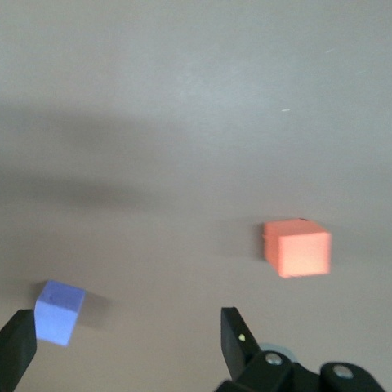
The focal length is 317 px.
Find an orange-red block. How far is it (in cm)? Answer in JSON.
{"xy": [297, 249], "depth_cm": 40.7}
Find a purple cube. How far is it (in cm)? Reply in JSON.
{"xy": [58, 311], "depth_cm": 44.2}
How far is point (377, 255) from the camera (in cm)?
47.0
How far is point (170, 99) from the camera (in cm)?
41.5
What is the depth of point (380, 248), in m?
0.467
